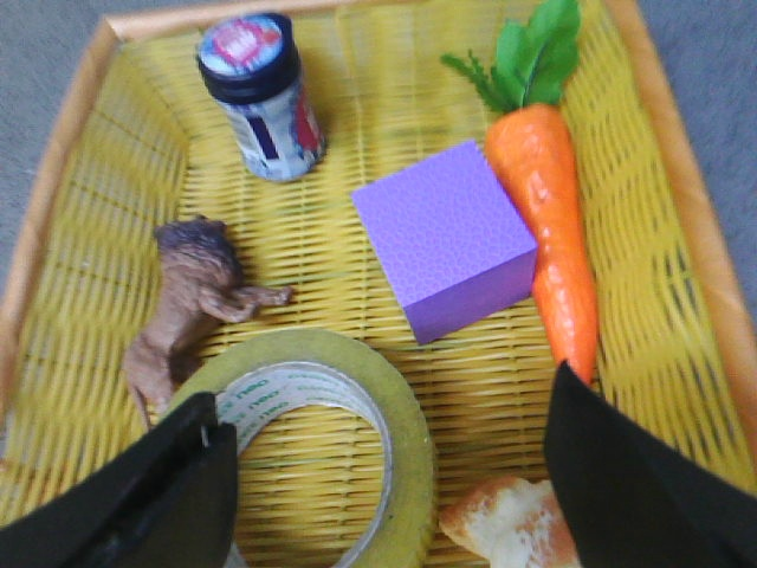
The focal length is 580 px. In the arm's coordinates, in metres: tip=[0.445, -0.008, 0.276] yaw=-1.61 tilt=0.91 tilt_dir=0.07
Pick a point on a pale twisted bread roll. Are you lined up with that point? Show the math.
Pale twisted bread roll: at (509, 521)
Spot straight below the gripper: (430, 512)
Offset right in the image ≈ 0.026 m
Offset up in the image ≈ -0.002 m
Image right, in the arm's axes = (cos(yaw), sin(yaw)) = (cos(-1.61), sin(-1.61)) = (-0.039, -0.999)
Image up, in the arm's axes = (-sin(yaw), cos(yaw)) = (0.999, -0.039)
Move = offset right · image right + offset up · image up = 0.026 · (-0.039, -0.999) + (-0.002) · (0.999, -0.039) = (-0.003, -0.026) m
New position = tip + move = (0.445, -0.008) + (-0.003, -0.026) = (0.442, -0.034) m
Length of the move = √((-0.003)² + (-0.026)²) = 0.026 m
Lined up (within 0.02 m)? 0.026 ≥ 0.02, so no
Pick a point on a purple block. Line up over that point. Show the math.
Purple block: at (453, 243)
Spot straight below the gripper: (430, 512)
Offset right in the image ≈ 0.017 m
Offset up in the image ≈ 0.098 m
Image right, in the arm's axes = (cos(yaw), sin(yaw)) = (cos(-1.61), sin(-1.61)) = (-0.039, -0.999)
Image up, in the arm's axes = (-sin(yaw), cos(yaw)) = (0.999, -0.039)
Move = offset right · image right + offset up · image up = 0.017 · (-0.039, -0.999) + 0.098 · (0.999, -0.039) = (0.097, -0.021) m
New position = tip + move = (0.445, -0.008) + (0.097, -0.021) = (0.542, -0.029) m
Length of the move = √(0.097² + (-0.021)²) = 0.099 m
Lined up to begin with (within 0.02 m)? 0.099 ≥ 0.02, so no
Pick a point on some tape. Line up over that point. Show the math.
Tape: at (275, 373)
Spot straight below the gripper: (430, 512)
Offset right in the image ≈ -0.059 m
Offset up in the image ≈ 0.055 m
Image right, in the arm's axes = (cos(yaw), sin(yaw)) = (cos(-1.61), sin(-1.61)) = (-0.039, -0.999)
Image up, in the arm's axes = (-sin(yaw), cos(yaw)) = (0.999, -0.039)
Move = offset right · image right + offset up · image up = -0.059 · (-0.039, -0.999) + 0.055 · (0.999, -0.039) = (0.057, 0.057) m
New position = tip + move = (0.445, -0.008) + (0.057, 0.057) = (0.502, 0.049) m
Length of the move = √(0.057² + 0.057²) = 0.081 m
Lined up to begin with (within 0.02 m)? 0.081 ≥ 0.02, so no
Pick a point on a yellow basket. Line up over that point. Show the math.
Yellow basket: at (143, 154)
Spot straight below the gripper: (430, 512)
Offset right in the image ≈ -0.145 m
Offset up in the image ≈ 0.188 m
Image right, in the arm's axes = (cos(yaw), sin(yaw)) = (cos(-1.61), sin(-1.61)) = (-0.039, -0.999)
Image up, in the arm's axes = (-sin(yaw), cos(yaw)) = (0.999, -0.039)
Move = offset right · image right + offset up · image up = -0.145 · (-0.039, -0.999) + 0.188 · (0.999, -0.039) = (0.193, 0.138) m
New position = tip + move = (0.445, -0.008) + (0.193, 0.138) = (0.638, 0.130) m
Length of the move = √(0.193² + 0.138²) = 0.237 m
Lined up to begin with (within 0.02 m)? 0.237 ≥ 0.02, so no
